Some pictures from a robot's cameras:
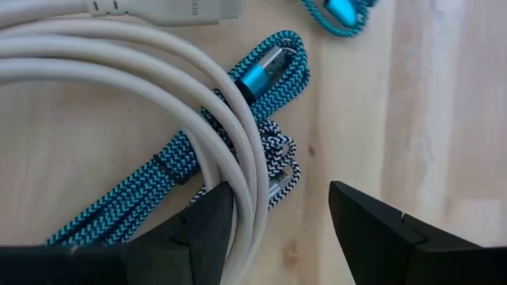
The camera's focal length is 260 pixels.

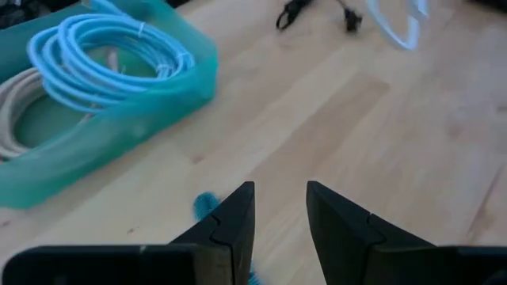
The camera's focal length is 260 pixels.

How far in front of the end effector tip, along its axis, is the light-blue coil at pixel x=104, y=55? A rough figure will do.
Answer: Around 0.22 metres to go.
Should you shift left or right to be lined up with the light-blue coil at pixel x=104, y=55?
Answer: Going by the photo, left.
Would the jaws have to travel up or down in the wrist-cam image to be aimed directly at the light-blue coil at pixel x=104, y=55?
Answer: Needs to go up.
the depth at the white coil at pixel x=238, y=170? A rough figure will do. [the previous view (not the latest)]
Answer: 0.10 metres.
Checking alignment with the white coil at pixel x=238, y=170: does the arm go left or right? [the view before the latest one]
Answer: That's left.
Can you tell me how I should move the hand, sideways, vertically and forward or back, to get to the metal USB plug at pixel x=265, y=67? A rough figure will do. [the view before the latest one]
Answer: Head 0.01 metres left, 0.05 metres up and 0.02 metres forward.
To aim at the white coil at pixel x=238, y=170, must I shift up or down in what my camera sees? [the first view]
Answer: Camera frame says up.
